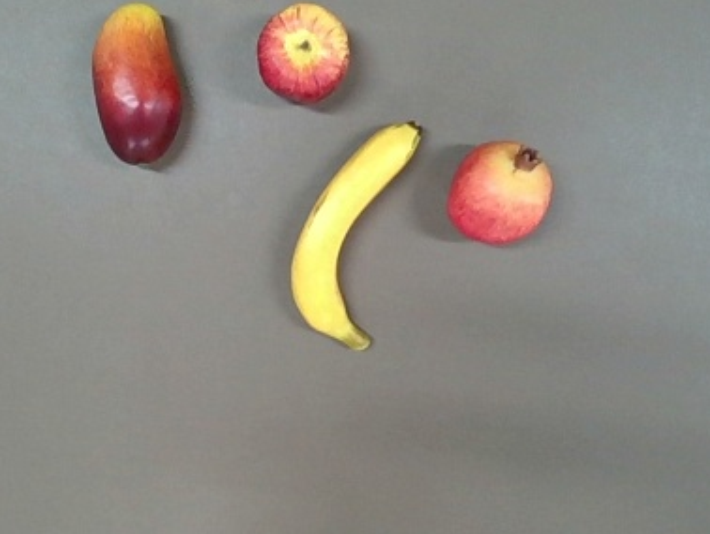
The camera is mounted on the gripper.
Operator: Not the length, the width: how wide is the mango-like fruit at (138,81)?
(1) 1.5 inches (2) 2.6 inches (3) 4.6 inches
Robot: 2
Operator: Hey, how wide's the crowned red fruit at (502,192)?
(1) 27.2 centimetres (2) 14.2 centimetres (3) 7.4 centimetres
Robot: 3
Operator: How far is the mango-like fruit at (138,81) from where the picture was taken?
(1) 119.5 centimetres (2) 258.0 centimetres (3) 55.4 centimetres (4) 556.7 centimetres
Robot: 3
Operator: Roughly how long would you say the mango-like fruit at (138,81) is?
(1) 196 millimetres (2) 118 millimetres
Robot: 2
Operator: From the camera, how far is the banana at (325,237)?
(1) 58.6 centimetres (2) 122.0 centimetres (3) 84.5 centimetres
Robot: 1
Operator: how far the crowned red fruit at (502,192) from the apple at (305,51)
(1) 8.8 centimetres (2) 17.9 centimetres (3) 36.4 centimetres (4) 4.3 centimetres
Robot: 2
